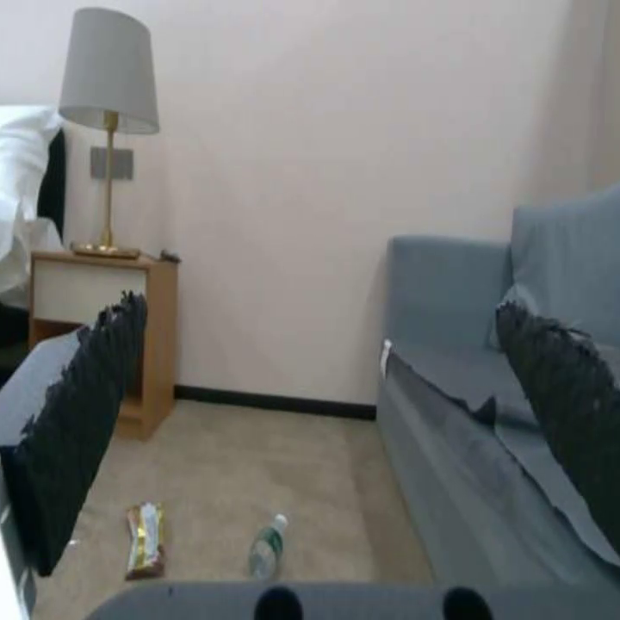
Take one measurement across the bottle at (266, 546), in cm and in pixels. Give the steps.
Real span ~ 6.9 cm
Edges: (251, 543), (282, 550)
Span in pixels = sqrt((282 - 251)**2 + (550 - 543)**2) = 32 px
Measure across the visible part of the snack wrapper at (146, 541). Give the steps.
Real span ~ 7.5 cm
Edges: (130, 541), (163, 541)
Span in pixels = 163 - 130 = 33 px
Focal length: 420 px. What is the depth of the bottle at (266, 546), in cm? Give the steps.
Depth = focal length * real span / span in pixels = 420 * 6.9 / 32 = 90.6 cm
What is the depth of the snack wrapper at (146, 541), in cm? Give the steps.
Depth = focal length * real span / span in pixels = 420 * 7.5 / 33 = 95.5 cm
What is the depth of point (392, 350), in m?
1.321
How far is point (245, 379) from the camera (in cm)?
174.5
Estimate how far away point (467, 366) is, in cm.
109.1
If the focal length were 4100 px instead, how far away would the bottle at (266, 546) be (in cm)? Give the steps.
Depth = focal length * real span / span in pixels = 4100 * 6.9 / 32 = 884.1 cm
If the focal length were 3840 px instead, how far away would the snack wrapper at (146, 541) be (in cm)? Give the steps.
Depth = focal length * real span / span in pixels = 3840 * 7.5 / 33 = 872.7 cm
